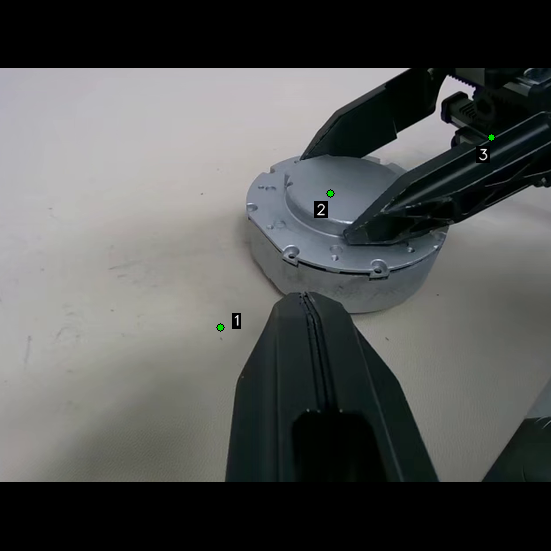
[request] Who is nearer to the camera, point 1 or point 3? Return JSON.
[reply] {"answer": "point 3"}
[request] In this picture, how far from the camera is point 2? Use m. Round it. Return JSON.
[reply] {"answer_m": 0.14}
